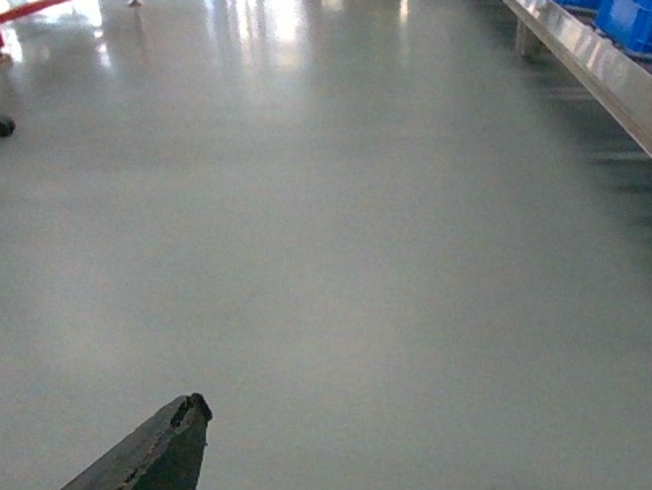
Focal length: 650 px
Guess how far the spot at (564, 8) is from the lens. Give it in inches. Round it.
57
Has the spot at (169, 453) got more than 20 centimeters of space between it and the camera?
no
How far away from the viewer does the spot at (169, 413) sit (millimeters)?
96
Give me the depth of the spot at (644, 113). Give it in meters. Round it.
0.98
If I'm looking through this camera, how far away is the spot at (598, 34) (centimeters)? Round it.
123
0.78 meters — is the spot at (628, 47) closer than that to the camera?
no
